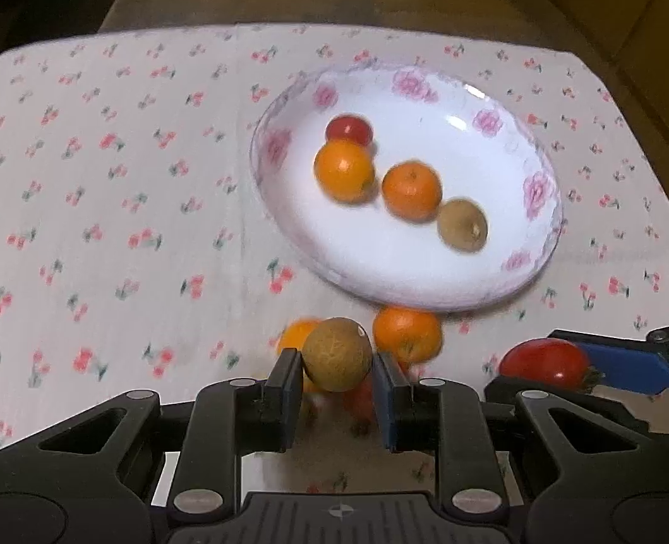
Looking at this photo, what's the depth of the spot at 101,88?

30.9 centimetres

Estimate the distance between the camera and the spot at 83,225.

25.0 centimetres

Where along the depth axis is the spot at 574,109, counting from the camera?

36.2 centimetres

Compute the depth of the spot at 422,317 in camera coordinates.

22.1 centimetres

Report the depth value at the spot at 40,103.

29.5 centimetres

